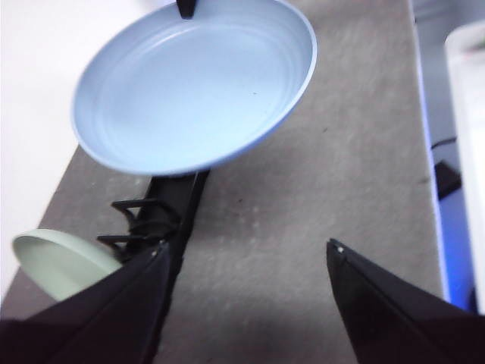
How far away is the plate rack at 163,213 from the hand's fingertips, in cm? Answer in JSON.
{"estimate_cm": 43.4}

